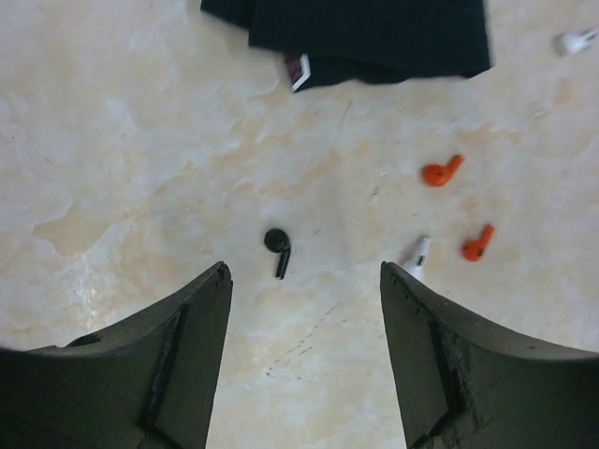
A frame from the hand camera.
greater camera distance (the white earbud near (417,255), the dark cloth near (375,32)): The white earbud
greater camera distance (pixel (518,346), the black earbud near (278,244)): The black earbud near (278,244)
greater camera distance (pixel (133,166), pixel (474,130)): Pixel (474,130)
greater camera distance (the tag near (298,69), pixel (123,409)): The tag near (298,69)
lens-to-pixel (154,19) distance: 220 mm
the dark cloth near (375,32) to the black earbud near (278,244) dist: 137 mm
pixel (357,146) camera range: 244 mm
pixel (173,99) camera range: 224 mm
